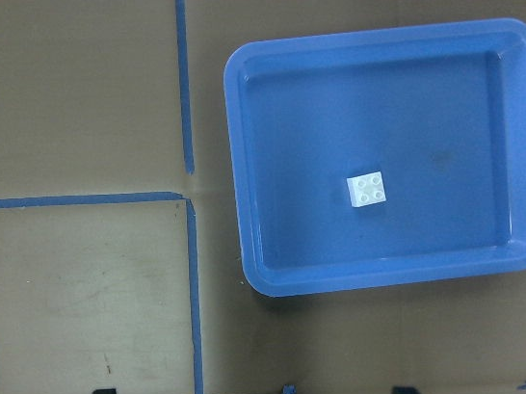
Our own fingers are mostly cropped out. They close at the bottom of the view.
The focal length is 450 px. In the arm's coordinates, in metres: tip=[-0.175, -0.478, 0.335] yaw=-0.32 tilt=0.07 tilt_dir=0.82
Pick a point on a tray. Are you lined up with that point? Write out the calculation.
Tray: at (393, 123)
Going straight down, the gripper lands at: (227, 266)
Offset right in the image ≈ 0.187 m
Offset up in the image ≈ 0.156 m
Image right, in the arm's axes = (cos(yaw), sin(yaw)) = (cos(-0.32), sin(-0.32)) = (0.949, -0.315)
Image up, in the arm's axes = (-sin(yaw), cos(yaw)) = (0.315, 0.949)
Move = offset right × image right + offset up × image up = 0.187 × (0.949, -0.315) + 0.156 × (0.315, 0.949) = (0.227, 0.089) m
Target = tip + move = (-0.175, -0.478) + (0.227, 0.089) = (0.052, -0.389) m
Distance to move = √(0.227² + 0.089²) = 0.244 m
Lined up (within 0.02 m)? 0.244 ≥ 0.02, so no
